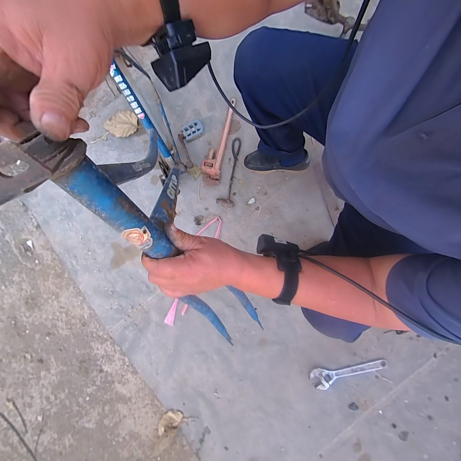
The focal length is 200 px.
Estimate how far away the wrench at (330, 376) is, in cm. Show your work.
Edge pixels: (308, 377), (386, 366)
True size across the view ≈ 28.7 cm
Size in pixels = sqrt((386 - 308)^2 + (377 - 366)^2) = 79 px
Depth = focal length * true size / size in pixels = 200 * 28.7 / 79 = 72.7 cm
